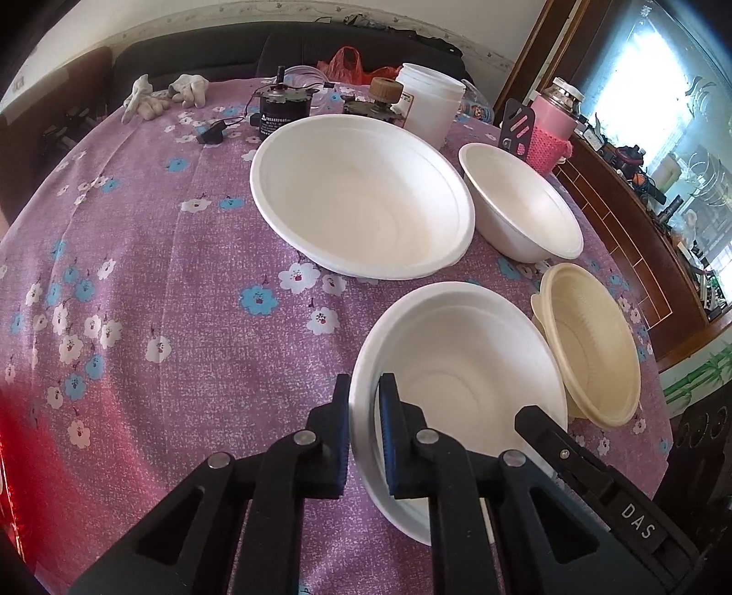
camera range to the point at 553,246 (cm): 24.0
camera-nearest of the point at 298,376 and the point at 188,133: point at 298,376
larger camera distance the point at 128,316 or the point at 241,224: point at 241,224
